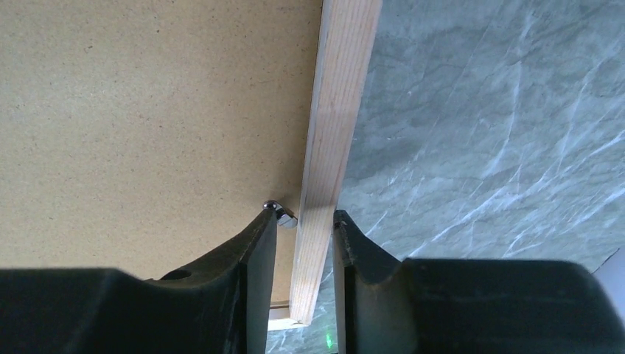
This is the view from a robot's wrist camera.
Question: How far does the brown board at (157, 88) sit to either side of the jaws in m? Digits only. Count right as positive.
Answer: -0.052

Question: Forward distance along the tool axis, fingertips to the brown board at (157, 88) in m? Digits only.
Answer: 0.014

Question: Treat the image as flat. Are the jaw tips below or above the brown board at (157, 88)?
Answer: below

